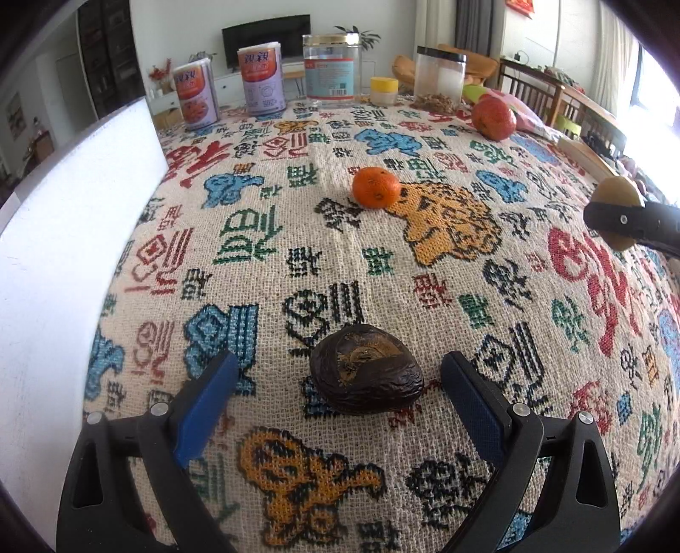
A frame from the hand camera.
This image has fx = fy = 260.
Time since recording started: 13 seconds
- Between the spot at x=344, y=175 and the small orange at pixel x=376, y=186, what's closest to the camera?
- the small orange at pixel x=376, y=186
- Need depth of the spot at x=271, y=355 from the camera.
- 117 mm
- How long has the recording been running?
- 13 seconds
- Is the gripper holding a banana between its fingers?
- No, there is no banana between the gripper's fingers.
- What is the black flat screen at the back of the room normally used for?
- Watching shows and videos
- Estimate the true distance between the small orange at pixel x=376, y=186 and the dark wrinkled fruit at pixel x=366, y=374.
- 124 mm
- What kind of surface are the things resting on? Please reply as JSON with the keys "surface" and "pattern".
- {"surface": "cloth-covered table", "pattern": "colourful characters and animal figures on beige"}
- Work out whether the spot at x=496, y=92 or the dark wrinkled fruit at pixel x=366, y=374 is the more distant one.
- the spot at x=496, y=92
